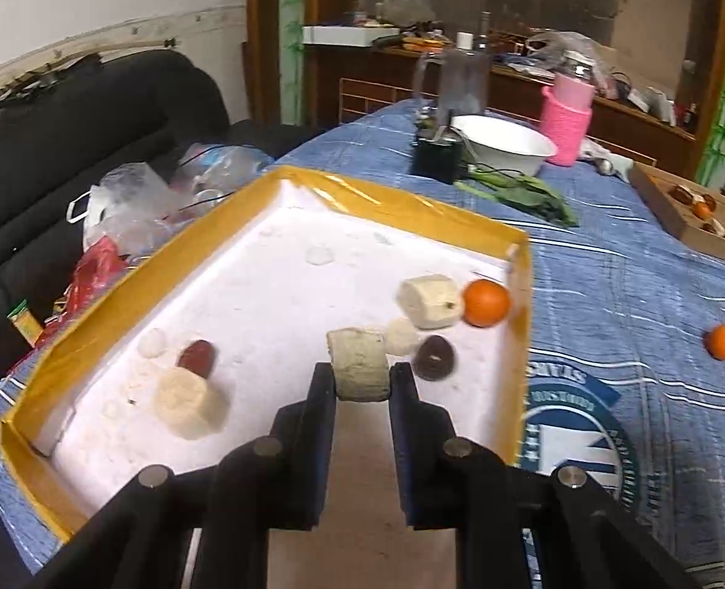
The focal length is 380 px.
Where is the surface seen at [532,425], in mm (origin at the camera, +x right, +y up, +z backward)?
(103, -80, -203)

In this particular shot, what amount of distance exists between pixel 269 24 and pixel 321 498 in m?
1.473

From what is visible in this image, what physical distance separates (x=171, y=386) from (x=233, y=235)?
0.162 m

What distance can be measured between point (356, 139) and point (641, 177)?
0.470 metres

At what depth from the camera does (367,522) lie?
0.514 feet

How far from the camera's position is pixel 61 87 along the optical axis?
61.2cm

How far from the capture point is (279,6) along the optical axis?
1.069 meters

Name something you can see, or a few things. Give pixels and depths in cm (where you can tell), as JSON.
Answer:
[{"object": "pale cream chunk", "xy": [359, 370], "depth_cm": 11.2}, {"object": "dark round fruit", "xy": [435, 358], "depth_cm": 21.4}, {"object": "yellow-rimmed tray", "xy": [266, 260], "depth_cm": 29.0}, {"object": "glass jug", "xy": [454, 81]}, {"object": "black sofa", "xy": [27, 186]}]

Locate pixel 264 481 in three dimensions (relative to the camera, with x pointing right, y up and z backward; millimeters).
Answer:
(-21, -40, -72)

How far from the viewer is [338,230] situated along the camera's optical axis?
0.328m

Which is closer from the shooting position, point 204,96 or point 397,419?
point 397,419

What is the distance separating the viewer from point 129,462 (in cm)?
15.6

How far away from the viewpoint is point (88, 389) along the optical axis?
7.01 inches

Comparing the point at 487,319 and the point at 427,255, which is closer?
the point at 487,319

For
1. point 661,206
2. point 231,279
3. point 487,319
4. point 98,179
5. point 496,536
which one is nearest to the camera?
point 496,536

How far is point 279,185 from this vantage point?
1.095ft

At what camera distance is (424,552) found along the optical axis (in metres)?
0.146

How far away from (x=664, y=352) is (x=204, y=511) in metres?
0.340
